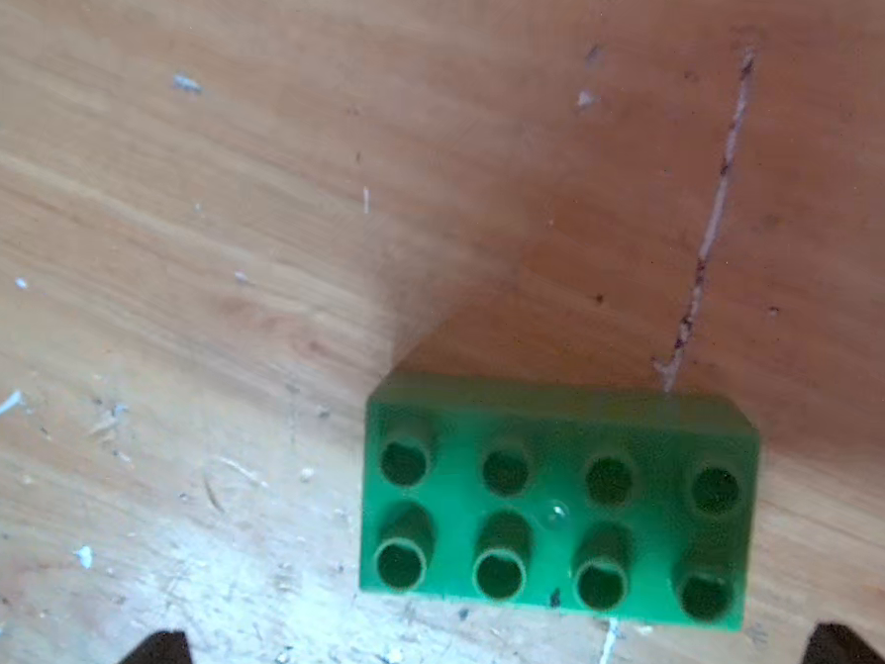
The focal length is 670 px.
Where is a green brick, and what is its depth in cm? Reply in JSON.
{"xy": [570, 501], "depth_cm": 10.8}
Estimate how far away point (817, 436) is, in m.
0.126
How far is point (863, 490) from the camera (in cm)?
12.7
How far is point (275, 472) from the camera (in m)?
0.135
